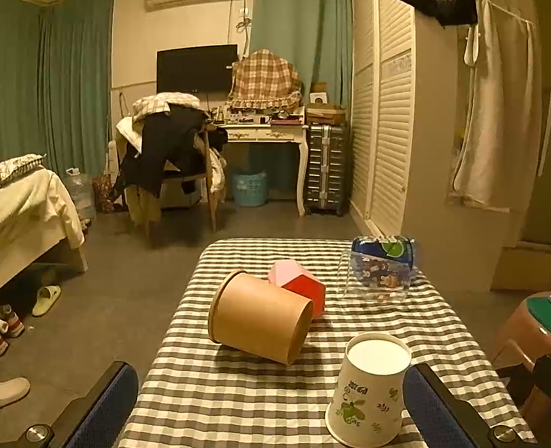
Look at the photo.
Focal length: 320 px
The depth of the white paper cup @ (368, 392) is 0.20 m.
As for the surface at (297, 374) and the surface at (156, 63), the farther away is the surface at (156, 63).
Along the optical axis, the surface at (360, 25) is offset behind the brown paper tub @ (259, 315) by 1.87 m.
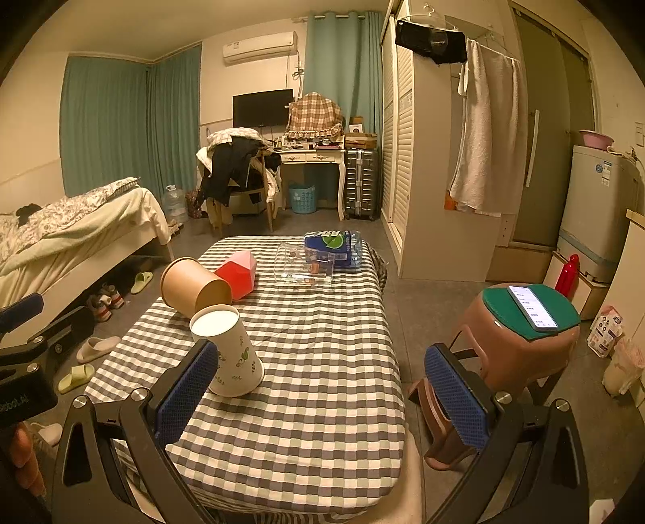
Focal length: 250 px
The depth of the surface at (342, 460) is 0.17 m.
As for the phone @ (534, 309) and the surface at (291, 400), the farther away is the phone @ (534, 309).
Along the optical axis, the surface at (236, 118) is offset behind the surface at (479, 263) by 1.07 m.
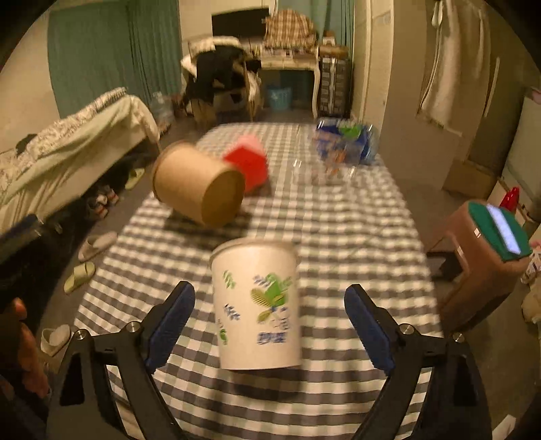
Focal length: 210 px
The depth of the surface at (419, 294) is 0.16 m.
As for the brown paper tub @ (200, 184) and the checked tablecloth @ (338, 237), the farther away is the checked tablecloth.
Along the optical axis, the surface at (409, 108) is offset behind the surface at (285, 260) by 0.71 m.
